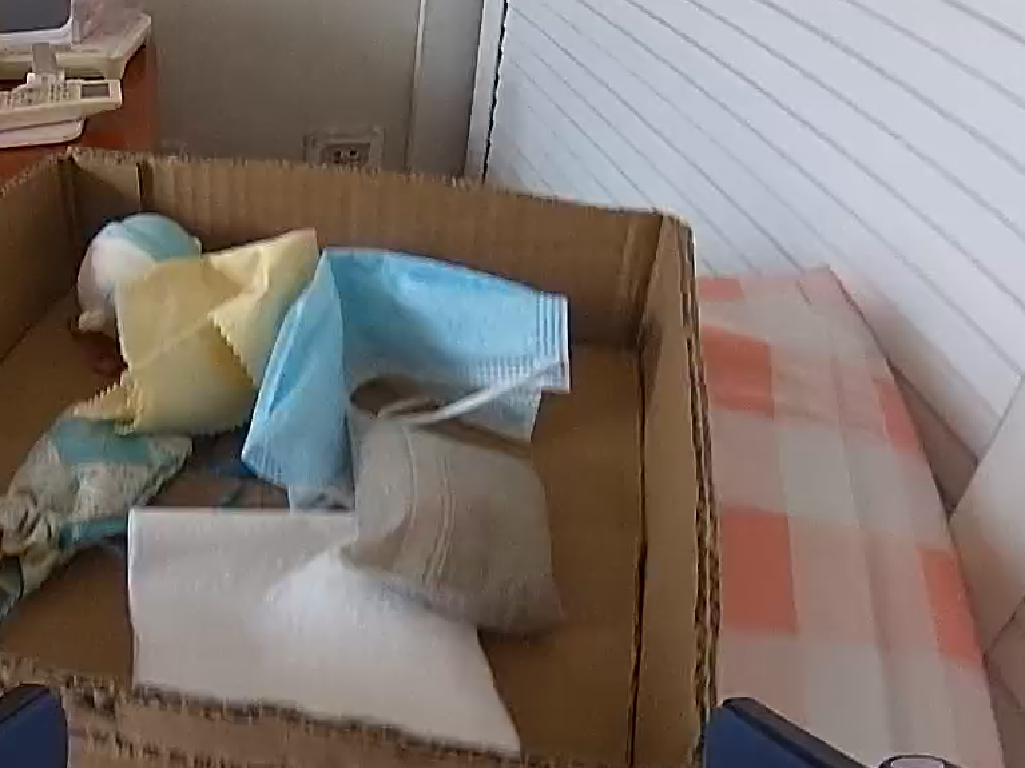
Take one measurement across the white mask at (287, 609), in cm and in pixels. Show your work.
True size ~ 9.7 cm
Opposite edges: (125, 580), (480, 644)
Apparent size = sqrt((480 - 125)**2 + (644 - 580)**2) = 361 px
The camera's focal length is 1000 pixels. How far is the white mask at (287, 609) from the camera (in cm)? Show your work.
Depth = focal length * true size / apparent size = 1000 * 9.7 / 361 = 26.9 cm
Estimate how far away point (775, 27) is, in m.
0.489
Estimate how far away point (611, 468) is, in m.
0.333
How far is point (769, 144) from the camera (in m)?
0.519
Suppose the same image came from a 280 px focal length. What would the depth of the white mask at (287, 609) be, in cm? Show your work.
Depth = focal length * true size / apparent size = 280 * 9.7 / 361 = 7.5 cm
